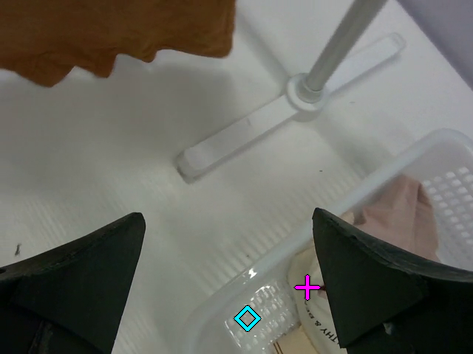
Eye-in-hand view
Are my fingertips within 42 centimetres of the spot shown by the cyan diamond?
yes

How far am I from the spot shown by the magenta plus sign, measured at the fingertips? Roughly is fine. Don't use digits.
seventeen centimetres

